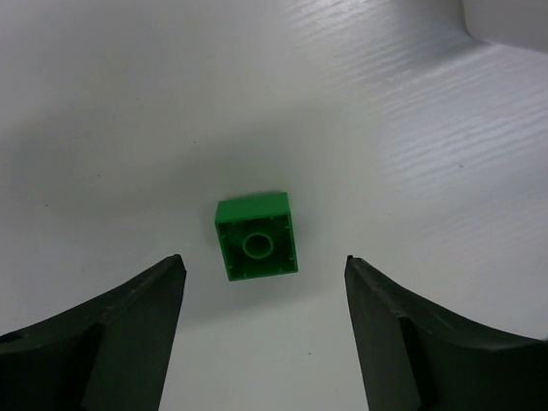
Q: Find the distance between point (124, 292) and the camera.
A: 10.2 cm, roughly.
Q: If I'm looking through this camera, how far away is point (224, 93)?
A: I'd say 15.6 cm.
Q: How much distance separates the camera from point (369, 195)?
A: That's 17.8 cm.
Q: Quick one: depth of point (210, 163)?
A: Maybe 16.9 cm.
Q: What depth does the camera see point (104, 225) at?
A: Looks like 18.1 cm.
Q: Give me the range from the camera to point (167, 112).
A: Point (167, 112) sits about 15.9 cm away.
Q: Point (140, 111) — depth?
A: 15.8 cm from the camera.
